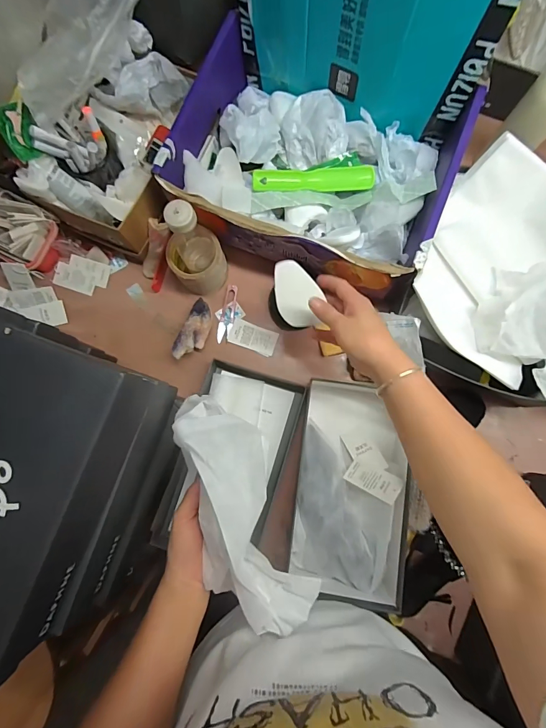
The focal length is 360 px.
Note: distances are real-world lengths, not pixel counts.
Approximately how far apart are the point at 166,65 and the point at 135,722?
2.680ft

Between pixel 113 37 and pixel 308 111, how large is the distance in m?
0.30

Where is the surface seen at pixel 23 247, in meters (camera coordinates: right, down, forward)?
(-0.410, -0.192, 0.584)

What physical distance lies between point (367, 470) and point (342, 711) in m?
0.33

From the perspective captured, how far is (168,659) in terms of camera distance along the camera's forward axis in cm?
35.1

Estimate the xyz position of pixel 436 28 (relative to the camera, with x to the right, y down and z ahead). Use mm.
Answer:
(201, -411, 434)

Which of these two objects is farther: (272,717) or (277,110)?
(277,110)

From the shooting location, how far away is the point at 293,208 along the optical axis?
554 millimetres

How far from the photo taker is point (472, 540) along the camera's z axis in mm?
291

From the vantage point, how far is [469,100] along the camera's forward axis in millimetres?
507

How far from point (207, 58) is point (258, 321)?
0.40 meters

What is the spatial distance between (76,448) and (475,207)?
63.0 cm

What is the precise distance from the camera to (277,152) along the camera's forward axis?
1.967ft

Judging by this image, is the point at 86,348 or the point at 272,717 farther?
the point at 86,348

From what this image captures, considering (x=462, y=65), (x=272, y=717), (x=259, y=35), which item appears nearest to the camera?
(x=272, y=717)

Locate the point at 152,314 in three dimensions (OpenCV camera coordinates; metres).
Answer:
(-0.219, -0.090, 0.645)

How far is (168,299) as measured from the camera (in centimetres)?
64.2

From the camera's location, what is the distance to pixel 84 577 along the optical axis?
415mm

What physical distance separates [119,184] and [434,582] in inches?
31.39

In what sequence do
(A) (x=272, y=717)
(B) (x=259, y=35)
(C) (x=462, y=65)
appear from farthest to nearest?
(B) (x=259, y=35)
(C) (x=462, y=65)
(A) (x=272, y=717)

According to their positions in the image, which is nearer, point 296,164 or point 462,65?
point 462,65

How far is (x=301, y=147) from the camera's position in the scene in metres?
0.59

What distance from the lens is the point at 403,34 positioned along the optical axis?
1.485ft
